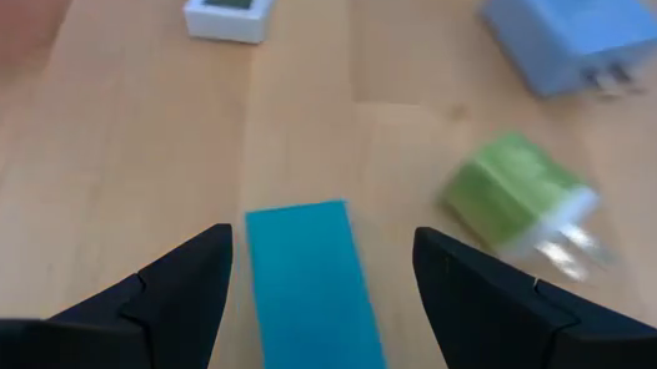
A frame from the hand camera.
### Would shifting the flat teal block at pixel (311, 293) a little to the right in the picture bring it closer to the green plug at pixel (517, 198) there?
yes

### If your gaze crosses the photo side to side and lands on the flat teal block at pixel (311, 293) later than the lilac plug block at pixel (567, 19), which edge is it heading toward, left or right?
left

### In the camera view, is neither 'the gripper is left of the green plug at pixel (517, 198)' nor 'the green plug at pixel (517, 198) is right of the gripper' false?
yes

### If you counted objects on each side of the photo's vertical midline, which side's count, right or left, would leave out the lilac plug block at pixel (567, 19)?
left

